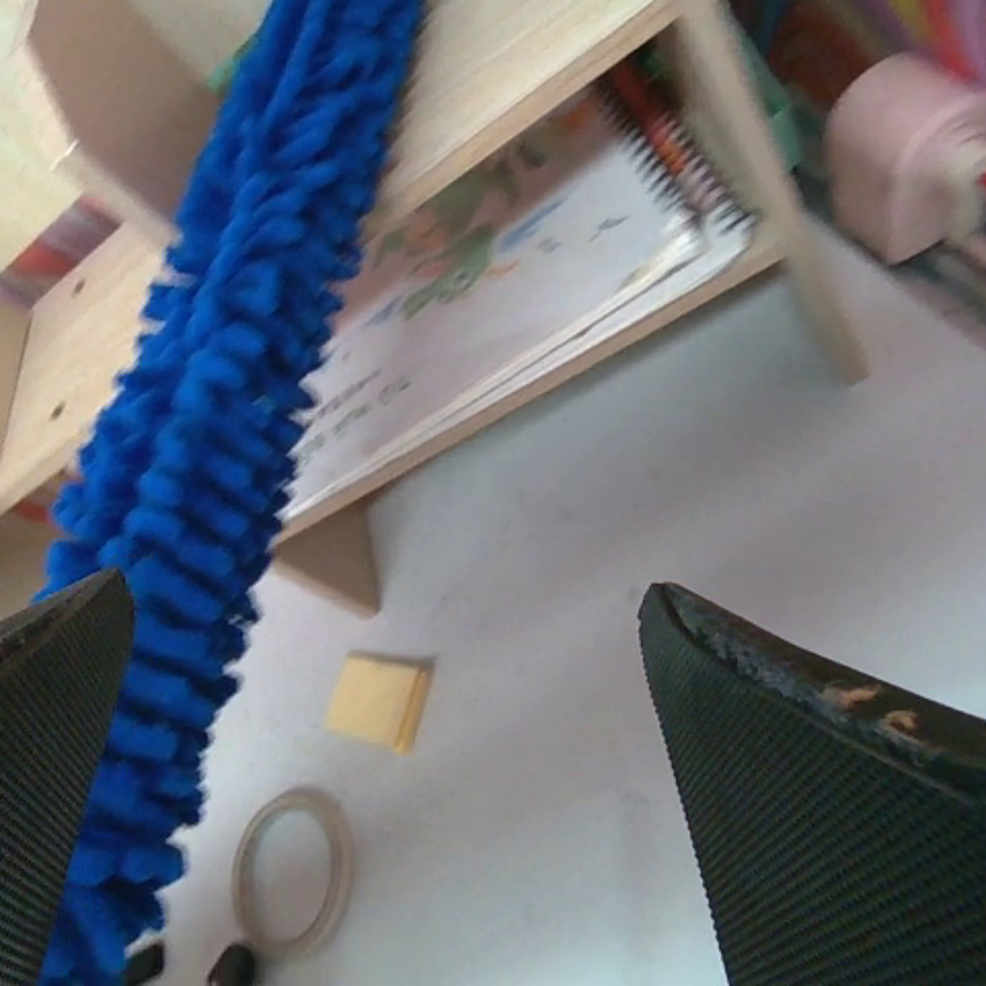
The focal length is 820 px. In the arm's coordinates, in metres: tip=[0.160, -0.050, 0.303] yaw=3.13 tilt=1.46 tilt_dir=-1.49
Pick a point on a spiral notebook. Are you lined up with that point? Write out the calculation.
Spiral notebook: pixel (598, 216)
Where the gripper would land if it went straight down: (798, 834)
Gap right in the image ≈ 0.005 m (measured parallel to the ground, though from here the point appears left of the landing spot)
Gap up in the image ≈ 0.254 m
Image right, in the arm's axes = (cos(yaw), sin(yaw)) = (cos(3.13), sin(3.13)) = (-1.000, 0.012)
Image up, in the arm's axes = (-sin(yaw), cos(yaw)) = (-0.012, -1.000)
Move = gap right * image right + gap up * image up = 0.005 * (-1.000, 0.012) + 0.254 * (-0.012, -1.000) = (-0.008, -0.254) m
New position = tip + move = (0.160, -0.050) + (-0.008, -0.254) = (0.152, -0.304) m
Distance to move = sqrt((-0.008)^2 + (-0.254)^2) = 0.254 m
Lined up (within 0.02 m)? 0.254 >= 0.02, so no
